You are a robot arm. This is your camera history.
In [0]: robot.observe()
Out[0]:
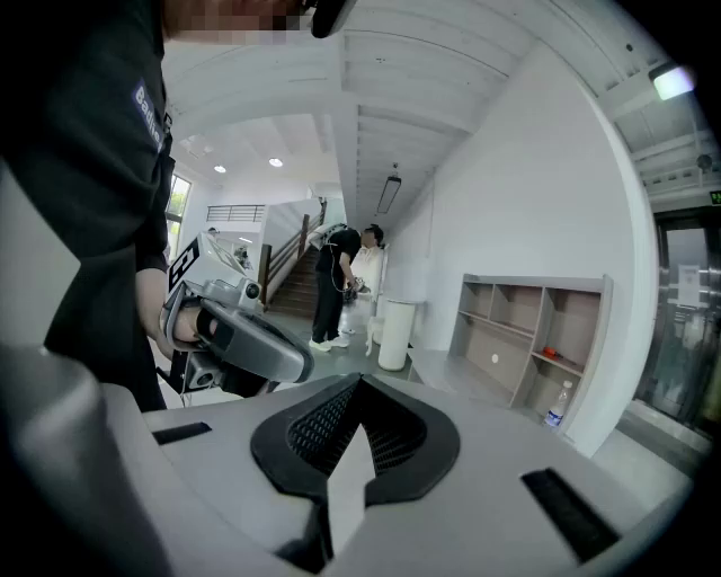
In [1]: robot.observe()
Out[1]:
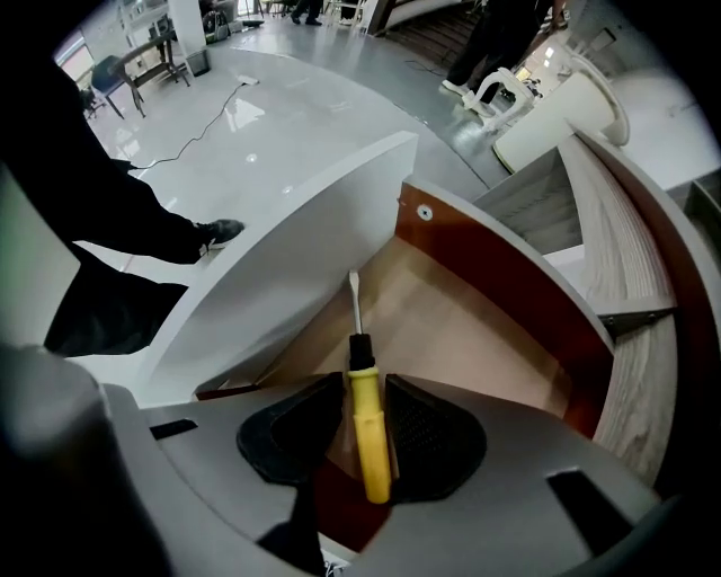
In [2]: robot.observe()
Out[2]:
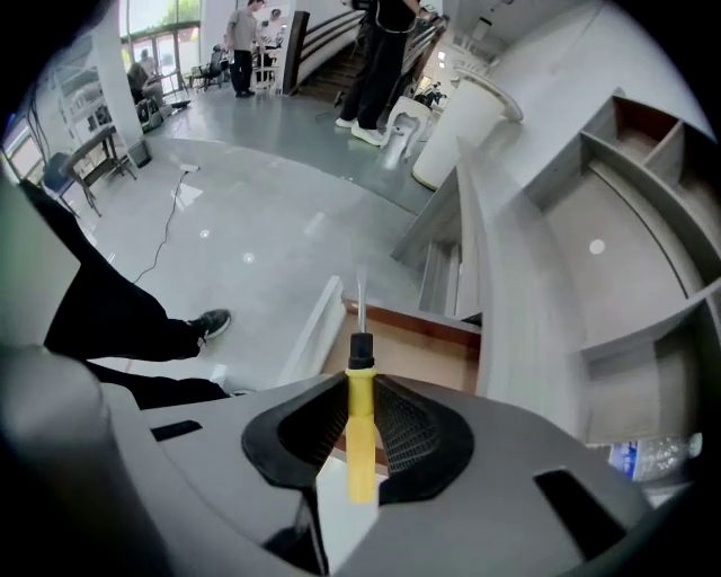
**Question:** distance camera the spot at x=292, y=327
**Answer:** It's 0.72 meters away.

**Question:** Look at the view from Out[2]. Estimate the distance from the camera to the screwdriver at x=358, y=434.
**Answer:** Around 0.10 meters.

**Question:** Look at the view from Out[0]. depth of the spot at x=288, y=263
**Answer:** 3.63 meters from the camera.

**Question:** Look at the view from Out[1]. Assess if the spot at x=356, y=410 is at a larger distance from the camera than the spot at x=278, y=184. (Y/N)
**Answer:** N.

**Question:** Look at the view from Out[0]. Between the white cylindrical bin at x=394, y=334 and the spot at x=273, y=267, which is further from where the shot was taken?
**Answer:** The spot at x=273, y=267, it's more distant.

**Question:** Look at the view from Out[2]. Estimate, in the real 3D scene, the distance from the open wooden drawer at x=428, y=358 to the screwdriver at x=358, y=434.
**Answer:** Somewhere around 0.16 meters.

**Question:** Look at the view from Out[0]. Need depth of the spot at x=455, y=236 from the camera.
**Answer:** Roughly 1.44 meters from the viewpoint.

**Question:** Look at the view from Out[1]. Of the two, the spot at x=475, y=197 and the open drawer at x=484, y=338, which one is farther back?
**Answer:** The spot at x=475, y=197, it's more distant.

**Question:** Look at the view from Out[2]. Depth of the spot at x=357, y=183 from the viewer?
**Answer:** I'd estimate 0.84 meters.

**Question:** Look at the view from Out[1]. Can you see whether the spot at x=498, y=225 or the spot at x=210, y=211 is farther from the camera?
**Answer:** That's the spot at x=210, y=211.

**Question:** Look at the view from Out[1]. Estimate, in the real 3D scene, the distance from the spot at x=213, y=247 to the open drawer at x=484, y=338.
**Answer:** Around 0.79 meters.

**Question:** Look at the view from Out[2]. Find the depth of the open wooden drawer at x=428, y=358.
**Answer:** Maybe 0.23 meters.

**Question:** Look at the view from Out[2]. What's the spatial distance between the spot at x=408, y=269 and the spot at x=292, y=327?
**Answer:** Estimated: 0.73 meters.

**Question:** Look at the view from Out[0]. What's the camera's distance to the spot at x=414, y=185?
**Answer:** It's roughly 2.46 meters from the lens.

